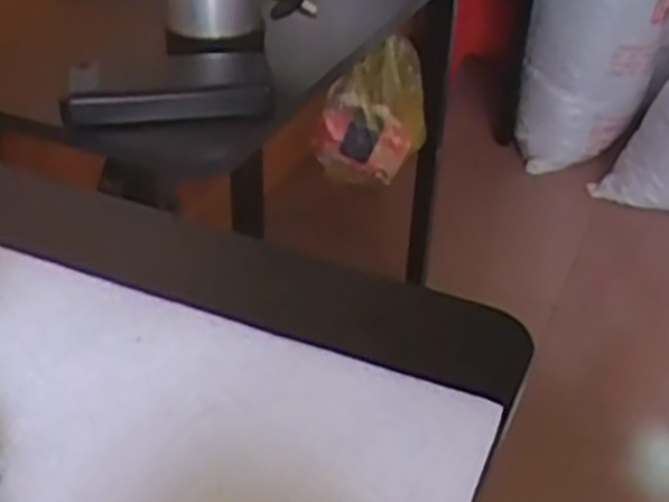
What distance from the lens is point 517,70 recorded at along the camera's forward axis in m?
1.848

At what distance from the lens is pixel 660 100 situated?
64.27 inches

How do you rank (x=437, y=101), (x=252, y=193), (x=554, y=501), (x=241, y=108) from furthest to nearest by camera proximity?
(x=554, y=501) > (x=252, y=193) > (x=437, y=101) > (x=241, y=108)

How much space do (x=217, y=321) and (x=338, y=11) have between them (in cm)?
69.9

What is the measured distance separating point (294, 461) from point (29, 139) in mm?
387

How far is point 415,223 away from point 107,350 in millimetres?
972

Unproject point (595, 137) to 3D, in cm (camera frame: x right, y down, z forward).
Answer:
(55.1, -24.0, 185.9)

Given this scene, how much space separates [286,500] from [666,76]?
140.9 centimetres

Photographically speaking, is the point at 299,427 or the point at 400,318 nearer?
the point at 299,427

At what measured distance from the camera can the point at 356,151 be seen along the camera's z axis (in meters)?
1.284

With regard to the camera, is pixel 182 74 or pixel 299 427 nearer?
pixel 299 427

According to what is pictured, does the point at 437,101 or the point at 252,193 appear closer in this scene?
the point at 437,101

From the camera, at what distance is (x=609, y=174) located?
190.2 centimetres

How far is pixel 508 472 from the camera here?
1838 millimetres

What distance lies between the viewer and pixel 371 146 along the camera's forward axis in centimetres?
127.5

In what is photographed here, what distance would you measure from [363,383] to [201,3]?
422 mm

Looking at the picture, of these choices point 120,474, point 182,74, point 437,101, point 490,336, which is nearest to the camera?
point 120,474

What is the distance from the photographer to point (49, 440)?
0.379 meters

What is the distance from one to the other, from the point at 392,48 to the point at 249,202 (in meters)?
0.469

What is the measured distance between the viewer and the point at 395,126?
4.153 ft

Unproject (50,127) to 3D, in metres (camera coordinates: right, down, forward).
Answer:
(-0.204, -0.089, 0.634)

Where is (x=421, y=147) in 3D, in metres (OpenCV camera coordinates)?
(0.130, -0.154, 1.311)

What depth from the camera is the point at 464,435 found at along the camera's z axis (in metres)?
0.391
